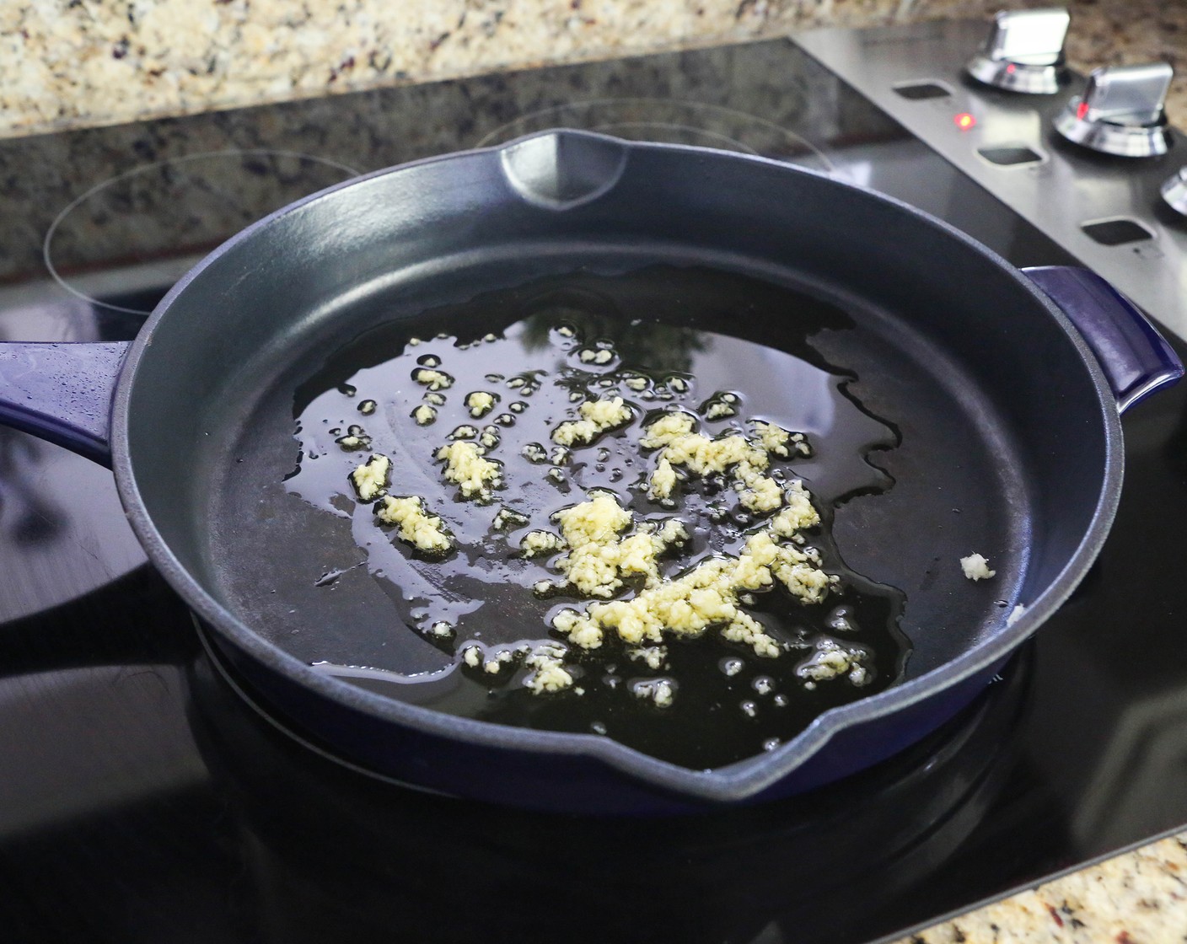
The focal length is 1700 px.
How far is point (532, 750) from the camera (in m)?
0.421
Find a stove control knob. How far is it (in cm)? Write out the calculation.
Position in the image: (1120, 112)
Edges: (1059, 132), (1166, 95)
Size in the image = √((1166 - 1059)² + (132 - 95)²) = 113 px
Actual size ≈ 4.8 cm
Depth = focal length × actual size / size in the image = 1700 × 4.8 / 113 = 72.2 cm
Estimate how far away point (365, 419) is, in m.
0.580
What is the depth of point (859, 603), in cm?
52.0
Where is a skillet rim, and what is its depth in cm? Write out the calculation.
Position in the image: (610, 749)
Edges: (126, 507), (1094, 557)
Size in the image = √((1094 - 126)² + (557 - 507)²) = 969 px
Actual size ≈ 24.8 cm
Depth = focal length × actual size / size in the image = 1700 × 24.8 / 969 = 43.5 cm
